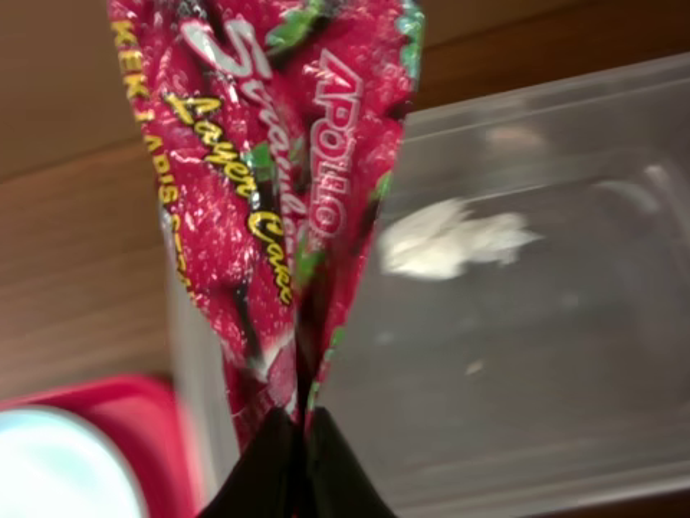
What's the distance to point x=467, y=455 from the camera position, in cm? 28.2
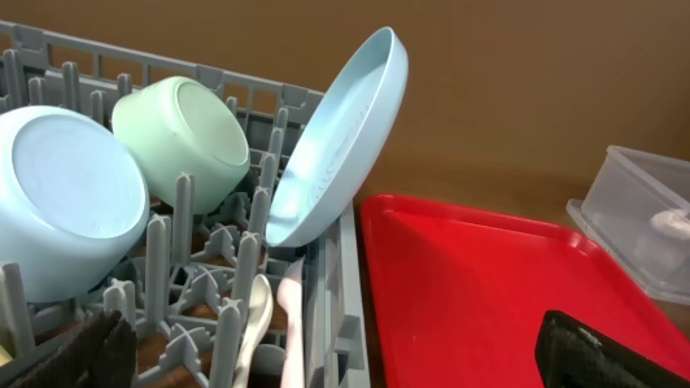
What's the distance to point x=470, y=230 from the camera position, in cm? 48.9
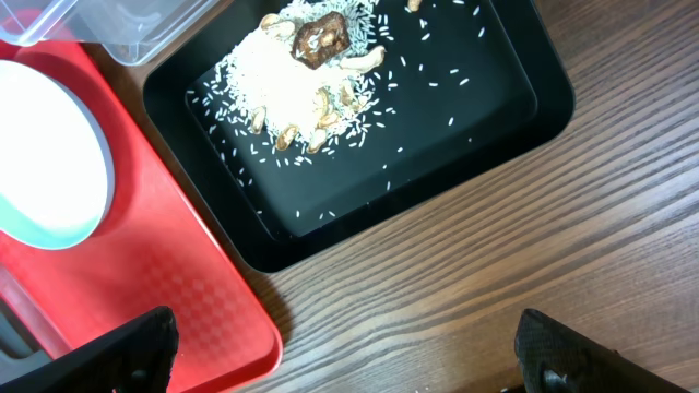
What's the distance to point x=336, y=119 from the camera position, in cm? 28.3
